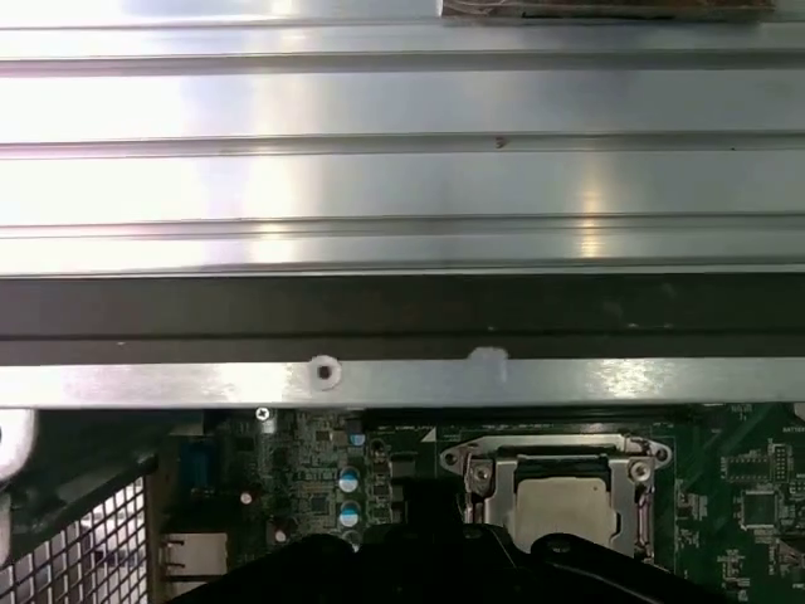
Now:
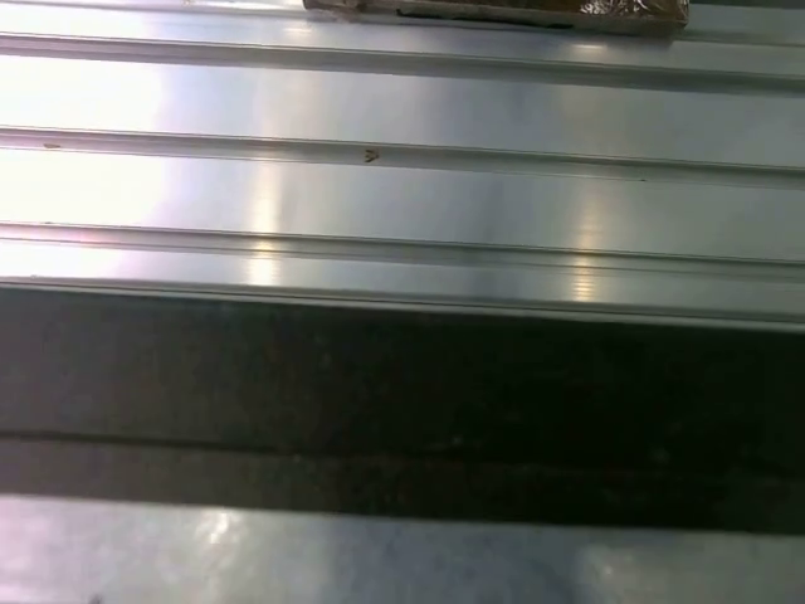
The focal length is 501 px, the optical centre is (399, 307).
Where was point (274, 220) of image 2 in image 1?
[433, 203]
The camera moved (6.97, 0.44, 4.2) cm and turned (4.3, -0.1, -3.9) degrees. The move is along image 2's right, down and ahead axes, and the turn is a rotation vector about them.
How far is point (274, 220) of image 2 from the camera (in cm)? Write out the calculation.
In image 1: (433, 203)
Lens distortion: small
Without the rotation = (433, 203) rotated by (-4.3, 0.1, 3.9) degrees = (439, 244)
Shift in x = 439 - 274 = 165 px
Pixels from centre = 439 - 399 = 40 px
Depth = (focal length * move right - pixels from centre * move ahead) / shift = (501 * 6.97 - 40 * 4.2) / 165 = (3491.97 - 168) / 165 = 3323.97 / 165 = 20.1 cm
